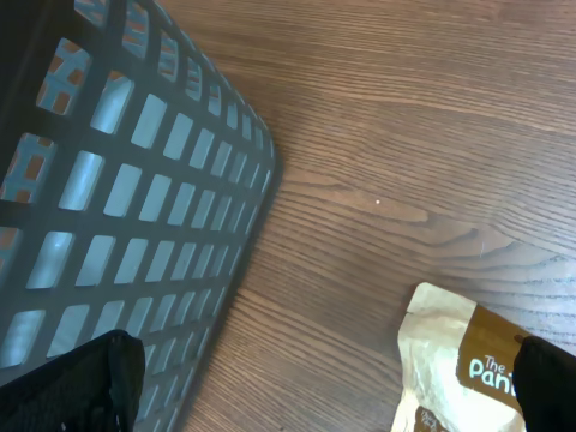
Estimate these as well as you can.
Find the distance between the brown bag and the camera. [centimetres] Format: JSON Answer: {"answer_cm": 24.8}
What's the camera depth reading for the grey basket seen at (120, 205)? [centimetres] Format: JSON Answer: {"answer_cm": 19.8}
